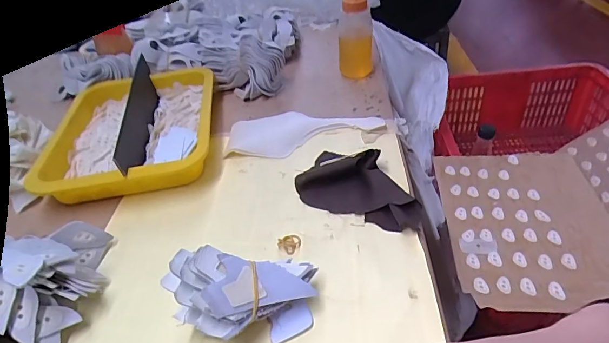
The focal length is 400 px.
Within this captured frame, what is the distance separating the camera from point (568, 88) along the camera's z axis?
1000mm

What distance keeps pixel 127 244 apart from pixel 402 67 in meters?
0.64

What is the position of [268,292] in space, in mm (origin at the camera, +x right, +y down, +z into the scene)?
(-27, 91, 301)

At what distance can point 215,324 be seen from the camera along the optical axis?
27.6cm

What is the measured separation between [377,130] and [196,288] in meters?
0.30

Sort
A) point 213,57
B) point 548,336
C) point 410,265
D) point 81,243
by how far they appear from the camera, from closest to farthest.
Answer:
point 548,336, point 410,265, point 81,243, point 213,57

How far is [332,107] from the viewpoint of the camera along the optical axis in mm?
565

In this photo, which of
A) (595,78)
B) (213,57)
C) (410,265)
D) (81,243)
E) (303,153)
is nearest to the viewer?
(410,265)

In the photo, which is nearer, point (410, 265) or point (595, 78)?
point (410, 265)

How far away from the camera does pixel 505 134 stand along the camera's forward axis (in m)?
1.09

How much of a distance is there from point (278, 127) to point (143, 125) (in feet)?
0.59

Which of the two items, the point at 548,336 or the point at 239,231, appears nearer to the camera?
the point at 548,336

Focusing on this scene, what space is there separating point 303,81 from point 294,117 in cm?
13.6

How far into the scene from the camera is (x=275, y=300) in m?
0.30

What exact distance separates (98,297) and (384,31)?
690 mm

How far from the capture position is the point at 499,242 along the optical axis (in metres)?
0.60

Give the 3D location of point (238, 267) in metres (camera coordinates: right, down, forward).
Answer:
(-0.050, 0.073, 0.304)

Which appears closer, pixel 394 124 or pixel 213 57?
pixel 394 124

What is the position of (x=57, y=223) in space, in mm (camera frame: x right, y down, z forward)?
(-278, 58, 447)

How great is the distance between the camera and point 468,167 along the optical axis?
0.73m

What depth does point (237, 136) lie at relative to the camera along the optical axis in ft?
1.65

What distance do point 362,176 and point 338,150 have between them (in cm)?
6.9

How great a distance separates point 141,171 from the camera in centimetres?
41.6
